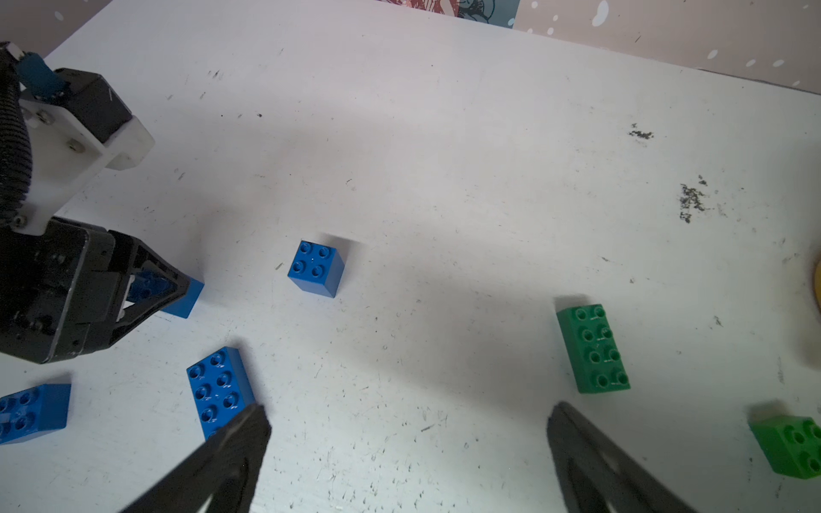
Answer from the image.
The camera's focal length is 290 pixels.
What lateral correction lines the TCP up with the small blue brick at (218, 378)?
left 14.8 centimetres
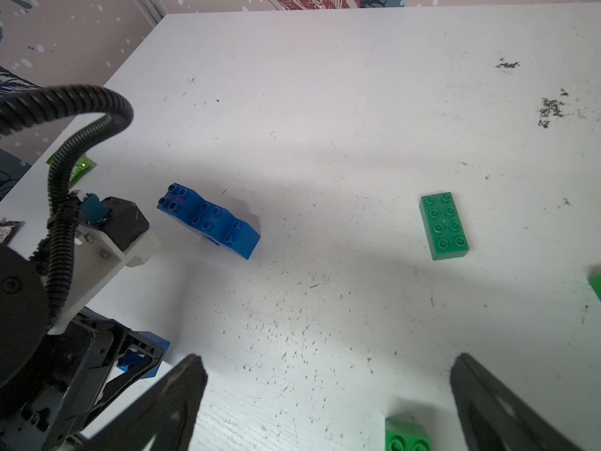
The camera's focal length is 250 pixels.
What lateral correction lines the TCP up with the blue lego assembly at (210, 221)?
left 12.5 centimetres
